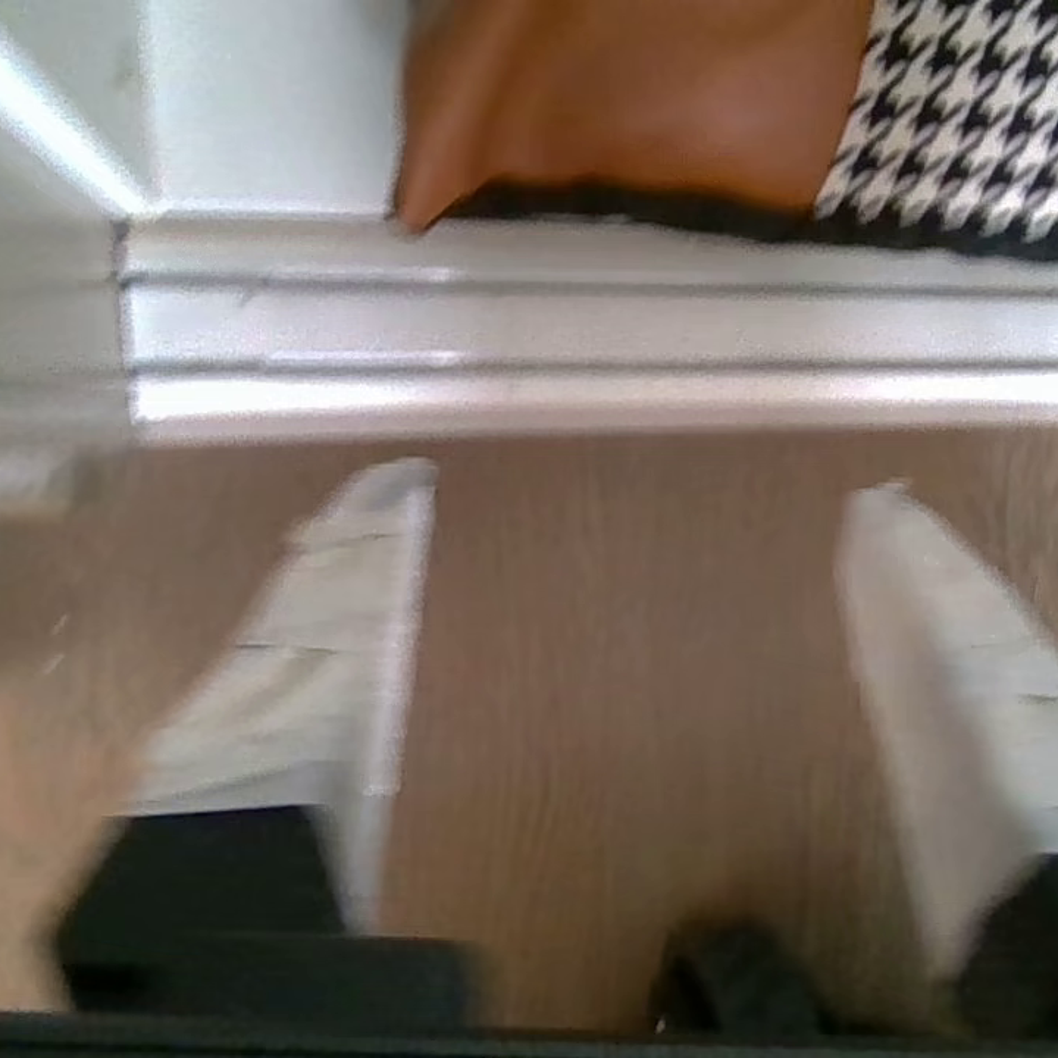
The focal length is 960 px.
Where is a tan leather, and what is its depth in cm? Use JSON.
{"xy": [629, 93], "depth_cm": 38.8}
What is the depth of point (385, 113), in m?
0.467
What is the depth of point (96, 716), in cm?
54.0
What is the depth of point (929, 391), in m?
0.560
